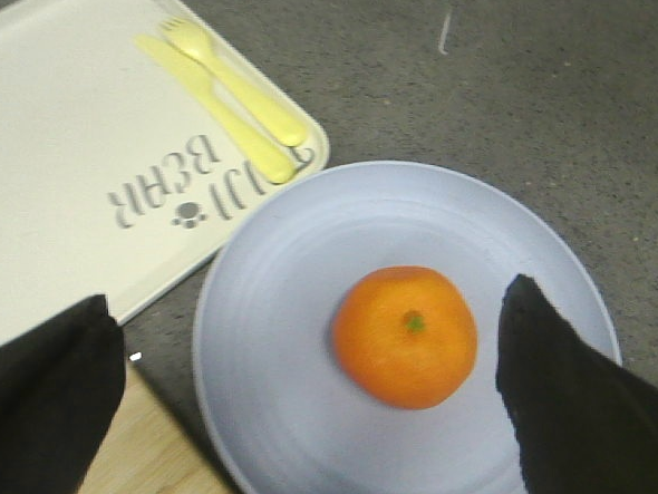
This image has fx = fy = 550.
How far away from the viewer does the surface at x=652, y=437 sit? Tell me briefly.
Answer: Approximately 6.7 centimetres.
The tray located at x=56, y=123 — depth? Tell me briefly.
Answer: Roughly 38.2 centimetres.
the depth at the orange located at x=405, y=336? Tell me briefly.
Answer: The orange located at x=405, y=336 sits about 25.8 centimetres away.
